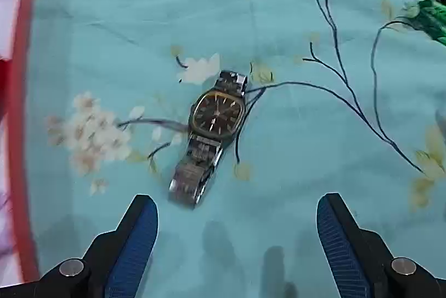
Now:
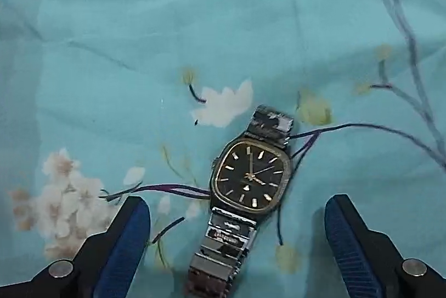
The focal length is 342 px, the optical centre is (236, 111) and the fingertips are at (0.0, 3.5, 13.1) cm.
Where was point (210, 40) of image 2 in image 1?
[193, 27]
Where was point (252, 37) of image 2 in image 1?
[220, 26]
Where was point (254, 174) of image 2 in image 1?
[220, 113]
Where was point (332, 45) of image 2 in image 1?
[277, 32]
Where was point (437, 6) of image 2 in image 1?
[361, 7]
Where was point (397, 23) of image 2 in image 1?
[327, 18]
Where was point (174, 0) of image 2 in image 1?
out of view
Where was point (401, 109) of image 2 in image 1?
[326, 74]
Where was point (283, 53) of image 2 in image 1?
[242, 36]
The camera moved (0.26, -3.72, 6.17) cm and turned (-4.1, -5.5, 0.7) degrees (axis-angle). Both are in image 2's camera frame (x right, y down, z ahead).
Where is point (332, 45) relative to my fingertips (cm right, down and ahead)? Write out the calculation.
Same point in image 1: (277, 32)
Lens distortion: small
Corrected for the turn = (277, 32) rotated by (4.1, 5.5, -0.7) degrees = (311, 3)
Disparity in y = 3 - 45 = -42 px
Pixels from centre = 3 - 111 = -108 px
Depth = (focal length * move down - pixels from centre * move ahead) / disparity = (342 * (-3.72) - (-108) * 6.17) / (-42) = (-1272.24 - (-666.36)) / (-42) = -605.88 / (-42) = 14.4 cm
Right of the camera ≈ 4.2 cm
Down from the camera ≈ -2.9 cm
Offset = (right, down, depth) - fingertips = (4.2, -2.9, 14.4) - (0.0, 3.5, 13.1) = (4.2, -6.4, 1.3) cm
Between the fingers? no
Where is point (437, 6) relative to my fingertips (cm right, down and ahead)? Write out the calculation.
Same point in image 1: (361, 7)
Lens distortion: too large to triangulate
Depth by eye ≈ 15.3 cm
Right of the camera ≈ 10.7 cm
Down from the camera ≈ -5.6 cm
Offset = (right, down, depth) - fingertips = (10.7, -5.6, 15.3) - (0.0, 3.5, 13.1) = (10.7, -9.1, 2.2) cm
Between the fingers? no
